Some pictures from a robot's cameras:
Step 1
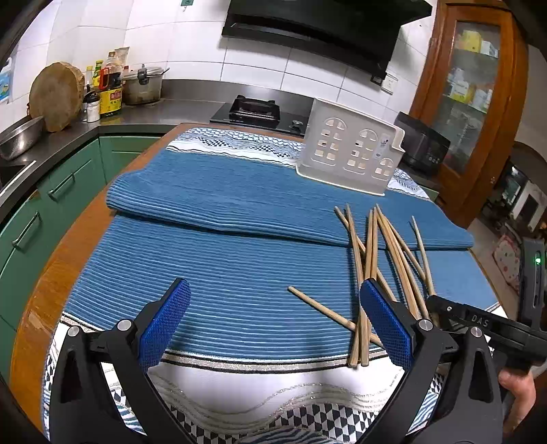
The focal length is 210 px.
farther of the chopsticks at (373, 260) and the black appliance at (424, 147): The black appliance
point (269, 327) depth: 16 centimetres
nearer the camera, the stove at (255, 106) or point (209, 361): Point (209, 361)
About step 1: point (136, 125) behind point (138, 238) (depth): 35 centimetres
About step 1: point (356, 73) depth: 91 centimetres
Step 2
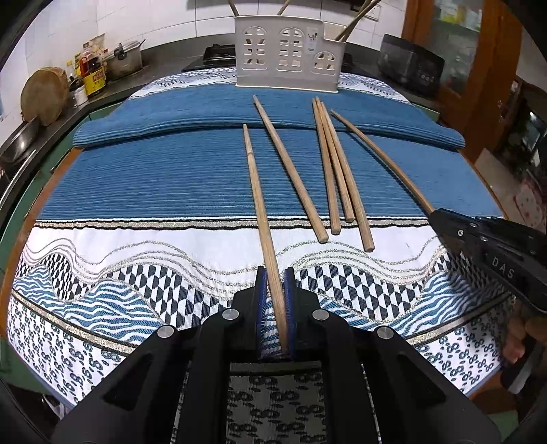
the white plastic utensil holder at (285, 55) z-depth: 27 centimetres
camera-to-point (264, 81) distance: 32 centimetres
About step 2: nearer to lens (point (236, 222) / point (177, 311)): Point (177, 311)
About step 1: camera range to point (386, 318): 8 centimetres
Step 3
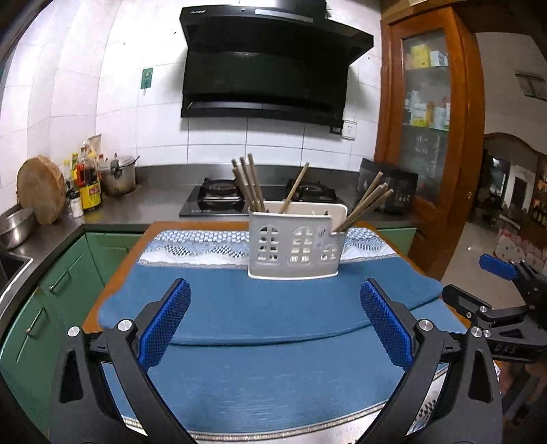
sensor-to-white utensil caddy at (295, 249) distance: 39 centimetres
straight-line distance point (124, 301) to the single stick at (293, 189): 38 centimetres
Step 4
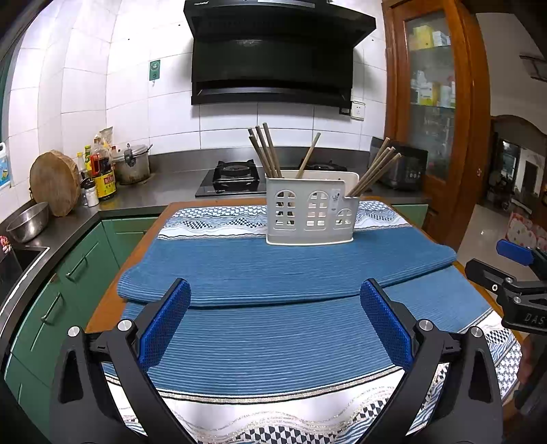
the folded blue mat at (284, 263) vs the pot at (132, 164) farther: The pot
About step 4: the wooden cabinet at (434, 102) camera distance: 78 centimetres
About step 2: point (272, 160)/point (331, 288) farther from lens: Point (272, 160)
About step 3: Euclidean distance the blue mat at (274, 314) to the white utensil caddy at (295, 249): 13 centimetres
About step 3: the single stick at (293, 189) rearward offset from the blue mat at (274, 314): 8 centimetres
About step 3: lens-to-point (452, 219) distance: 77 centimetres
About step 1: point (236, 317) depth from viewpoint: 16 centimetres
